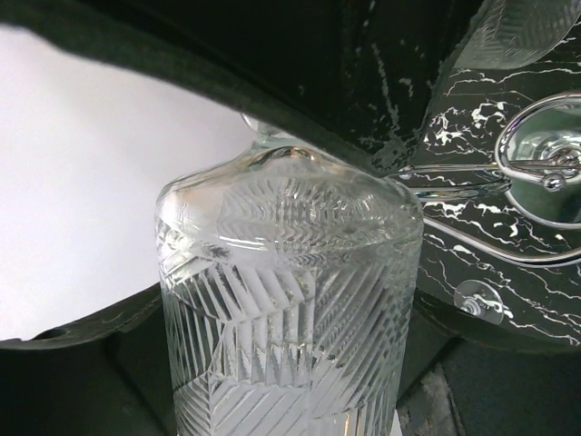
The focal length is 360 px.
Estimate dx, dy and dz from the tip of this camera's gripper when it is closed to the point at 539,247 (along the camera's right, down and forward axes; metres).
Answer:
(0.297, 0.012, 0.268)

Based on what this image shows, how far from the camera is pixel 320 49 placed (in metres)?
0.049

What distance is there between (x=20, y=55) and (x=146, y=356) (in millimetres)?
501

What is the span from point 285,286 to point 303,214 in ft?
0.047

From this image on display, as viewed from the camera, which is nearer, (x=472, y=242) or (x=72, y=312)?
(x=472, y=242)

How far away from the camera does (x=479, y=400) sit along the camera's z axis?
0.060 m

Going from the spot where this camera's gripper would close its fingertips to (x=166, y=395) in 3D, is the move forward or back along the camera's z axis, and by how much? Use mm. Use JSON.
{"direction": "back", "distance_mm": 57}

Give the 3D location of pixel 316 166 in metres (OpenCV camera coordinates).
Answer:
(0.005, -0.012, 0.079)

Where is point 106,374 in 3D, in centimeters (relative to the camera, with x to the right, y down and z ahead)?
(-3.3, 2.7, 6.2)

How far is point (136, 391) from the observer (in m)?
0.074

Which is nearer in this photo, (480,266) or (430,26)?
(430,26)

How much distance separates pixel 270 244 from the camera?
6.7cm

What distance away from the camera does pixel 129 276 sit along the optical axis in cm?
58.5

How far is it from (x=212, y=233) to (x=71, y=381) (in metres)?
0.033

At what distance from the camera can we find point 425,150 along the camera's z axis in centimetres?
52.2

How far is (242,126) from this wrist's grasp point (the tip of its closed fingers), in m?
0.503

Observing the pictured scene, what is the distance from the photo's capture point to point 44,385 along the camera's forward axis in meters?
0.051

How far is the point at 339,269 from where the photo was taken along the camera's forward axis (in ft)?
0.221

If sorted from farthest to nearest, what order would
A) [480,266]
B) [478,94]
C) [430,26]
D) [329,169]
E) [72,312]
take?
[72,312], [480,266], [478,94], [329,169], [430,26]

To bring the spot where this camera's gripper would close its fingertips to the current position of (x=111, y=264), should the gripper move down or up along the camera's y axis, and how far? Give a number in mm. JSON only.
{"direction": "down", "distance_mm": 50}

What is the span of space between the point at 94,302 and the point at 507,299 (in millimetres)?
613

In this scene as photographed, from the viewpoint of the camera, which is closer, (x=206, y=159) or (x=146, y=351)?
(x=146, y=351)

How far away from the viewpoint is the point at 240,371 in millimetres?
74

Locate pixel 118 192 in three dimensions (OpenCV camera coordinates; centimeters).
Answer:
(-26.1, -4.4, 53.1)

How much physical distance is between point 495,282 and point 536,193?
134 mm

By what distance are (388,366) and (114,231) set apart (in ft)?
1.810

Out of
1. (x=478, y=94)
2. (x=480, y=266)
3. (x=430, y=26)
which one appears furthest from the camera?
(x=480, y=266)
